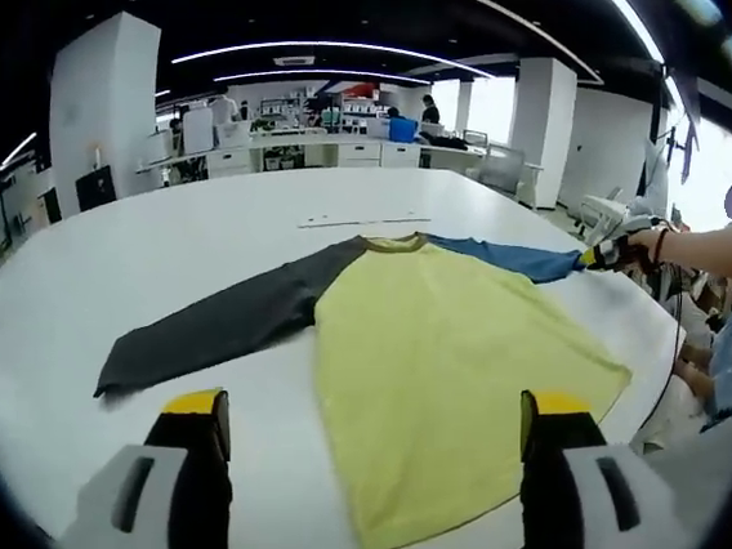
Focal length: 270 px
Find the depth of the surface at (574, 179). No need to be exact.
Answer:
3.7 m
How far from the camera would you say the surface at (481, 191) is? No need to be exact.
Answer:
0.9 m
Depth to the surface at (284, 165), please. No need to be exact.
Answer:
4.4 m
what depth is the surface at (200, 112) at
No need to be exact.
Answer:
1.6 m
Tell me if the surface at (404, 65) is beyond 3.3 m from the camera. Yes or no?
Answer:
Yes
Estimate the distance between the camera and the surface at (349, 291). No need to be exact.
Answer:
0.3 m
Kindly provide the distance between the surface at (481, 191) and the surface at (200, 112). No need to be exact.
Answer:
2.2 m
